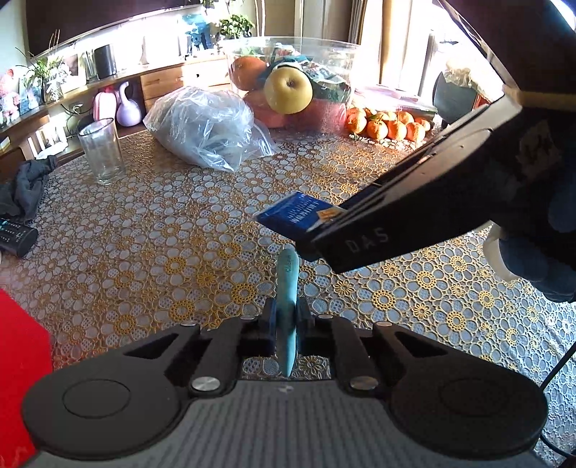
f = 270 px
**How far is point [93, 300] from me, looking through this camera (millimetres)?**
183 mm

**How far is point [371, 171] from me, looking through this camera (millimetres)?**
328 mm

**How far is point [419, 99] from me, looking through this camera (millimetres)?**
450 mm

